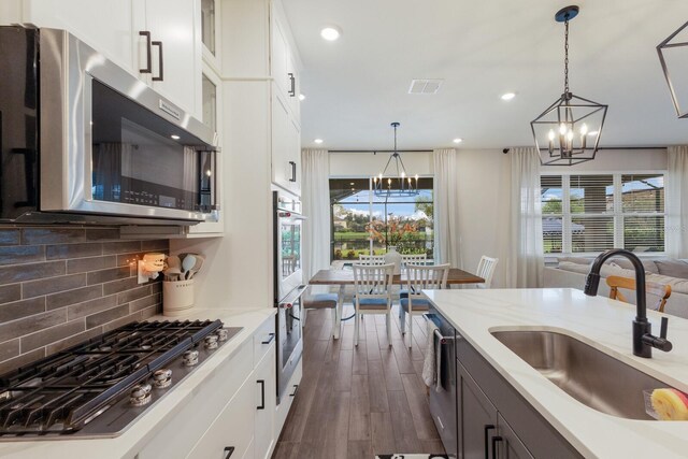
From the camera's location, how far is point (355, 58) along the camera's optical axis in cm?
252

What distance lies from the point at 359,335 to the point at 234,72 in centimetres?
304

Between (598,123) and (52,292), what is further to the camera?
(598,123)

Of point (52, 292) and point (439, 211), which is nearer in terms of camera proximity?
point (52, 292)

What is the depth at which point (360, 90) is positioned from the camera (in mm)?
3111

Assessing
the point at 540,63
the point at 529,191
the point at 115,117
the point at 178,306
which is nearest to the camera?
the point at 115,117

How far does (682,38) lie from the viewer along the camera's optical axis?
2264mm

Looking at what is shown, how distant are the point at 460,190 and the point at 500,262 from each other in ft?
4.82

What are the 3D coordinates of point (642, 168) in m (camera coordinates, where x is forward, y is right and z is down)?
(5.37, 5.38, -1.10)

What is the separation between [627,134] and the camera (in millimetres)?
4621

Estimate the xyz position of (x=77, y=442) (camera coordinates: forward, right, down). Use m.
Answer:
(0.62, -0.55, 0.44)

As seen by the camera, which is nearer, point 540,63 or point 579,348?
point 579,348

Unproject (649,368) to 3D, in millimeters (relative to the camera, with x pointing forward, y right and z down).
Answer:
(915, 939, 426)

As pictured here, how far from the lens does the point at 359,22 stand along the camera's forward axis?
6.79ft

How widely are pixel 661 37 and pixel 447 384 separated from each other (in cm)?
297

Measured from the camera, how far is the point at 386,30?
2.16 meters

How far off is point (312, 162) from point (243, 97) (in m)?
3.67

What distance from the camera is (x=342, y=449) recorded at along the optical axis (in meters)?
1.78

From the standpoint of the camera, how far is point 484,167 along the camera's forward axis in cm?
542

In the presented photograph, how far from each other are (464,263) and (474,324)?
4242 mm

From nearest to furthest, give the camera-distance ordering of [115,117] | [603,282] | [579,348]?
[115,117], [579,348], [603,282]

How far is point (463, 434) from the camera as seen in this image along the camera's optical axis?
1.36 m

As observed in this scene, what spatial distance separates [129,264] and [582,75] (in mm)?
3847
